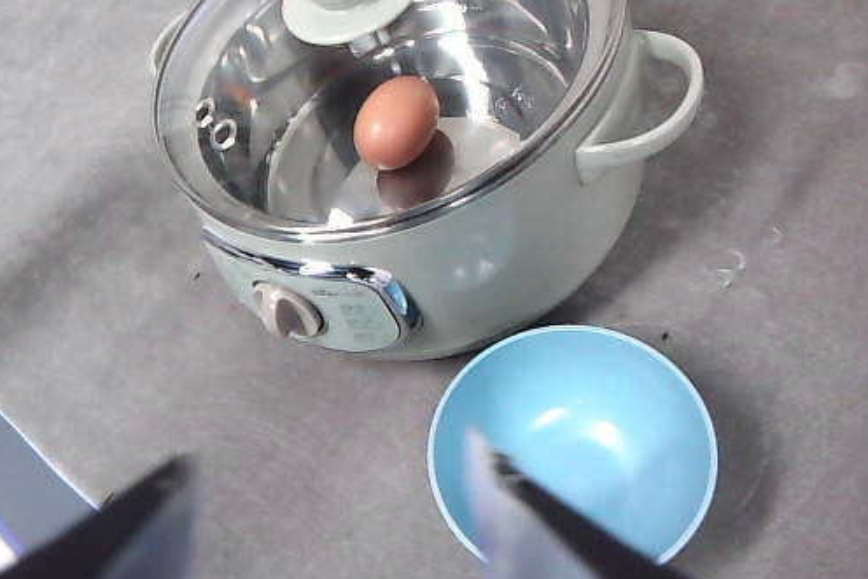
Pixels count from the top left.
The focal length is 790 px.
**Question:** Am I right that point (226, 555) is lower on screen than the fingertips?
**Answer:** yes

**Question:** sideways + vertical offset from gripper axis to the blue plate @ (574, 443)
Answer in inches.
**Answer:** 4.6 in right; 4.9 in down

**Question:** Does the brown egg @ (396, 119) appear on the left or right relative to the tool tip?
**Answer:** right

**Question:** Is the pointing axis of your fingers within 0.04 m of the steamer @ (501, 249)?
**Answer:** no

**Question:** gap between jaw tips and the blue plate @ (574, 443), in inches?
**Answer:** about 11.0 in

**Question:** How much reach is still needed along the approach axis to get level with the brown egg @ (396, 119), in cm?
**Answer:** about 32.1 cm

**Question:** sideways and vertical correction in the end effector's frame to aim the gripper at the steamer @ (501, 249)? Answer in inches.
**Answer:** 2.8 in right; 1.0 in down

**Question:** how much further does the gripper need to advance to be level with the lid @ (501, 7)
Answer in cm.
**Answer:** about 33.8 cm

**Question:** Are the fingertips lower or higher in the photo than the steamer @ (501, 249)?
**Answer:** lower

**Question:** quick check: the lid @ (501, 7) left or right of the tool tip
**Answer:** right

